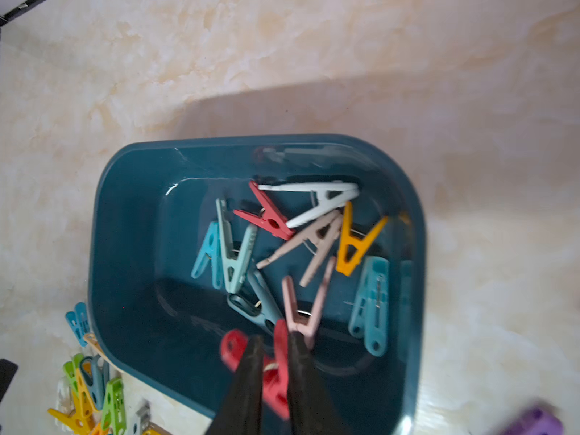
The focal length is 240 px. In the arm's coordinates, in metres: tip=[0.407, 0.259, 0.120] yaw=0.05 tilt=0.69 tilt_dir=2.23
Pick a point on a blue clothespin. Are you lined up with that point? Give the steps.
Blue clothespin: pixel (369, 311)
Where the gripper would land if lowered straight down: (334, 294)
Offset right in the image: about 0.027 m
Offset up in the image: about -0.004 m
Image right, in the arm's axes = (cos(yaw), sin(yaw)) = (cos(0.05), sin(0.05)) = (0.999, 0.050)
Image up, in the arm's axes = (-sin(yaw), cos(yaw)) = (-0.050, 0.999)
Move = offset right * image right + offset up * image up = 0.027 * (0.999, 0.050) + (-0.004) * (-0.050, 0.999) = (0.027, -0.003) m
Target = tip + move = (0.407, 0.259) + (0.027, -0.003) = (0.434, 0.256) m
Length of the move = sqrt(0.027^2 + (-0.003)^2) = 0.027 m
Lined up (within 0.02 m)? 0.027 >= 0.02, so no
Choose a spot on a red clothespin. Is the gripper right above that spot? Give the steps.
Red clothespin: pixel (273, 221)
Where the gripper would land if lowered straight down: (334, 294)
Offset right in the image: about -0.048 m
Offset up in the image: about 0.052 m
Image right, in the arm's axes = (cos(yaw), sin(yaw)) = (cos(0.05), sin(0.05)) = (0.999, 0.050)
Image up, in the arm's axes = (-sin(yaw), cos(yaw)) = (-0.050, 0.999)
Move = offset right * image right + offset up * image up = -0.048 * (0.999, 0.050) + 0.052 * (-0.050, 0.999) = (-0.051, 0.050) m
Target = tip + move = (0.407, 0.259) + (-0.051, 0.050) = (0.356, 0.309) m
Length of the move = sqrt((-0.051)^2 + 0.050^2) = 0.071 m
Lined up (within 0.02 m)? 0.071 >= 0.02, so no
